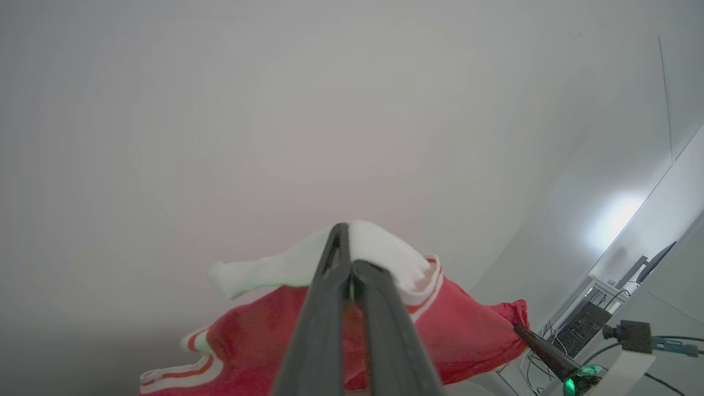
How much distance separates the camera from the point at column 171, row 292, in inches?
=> Somewhere near 12.4 inches.
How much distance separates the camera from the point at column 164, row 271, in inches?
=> Somewhere near 11.9 inches.
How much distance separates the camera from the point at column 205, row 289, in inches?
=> Somewhere near 13.1 inches.
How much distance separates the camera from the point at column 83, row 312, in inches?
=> Somewhere near 11.2 inches.
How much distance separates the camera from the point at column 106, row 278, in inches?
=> Somewhere near 11.1 inches.
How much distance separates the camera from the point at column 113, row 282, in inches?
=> Somewhere near 11.2 inches.
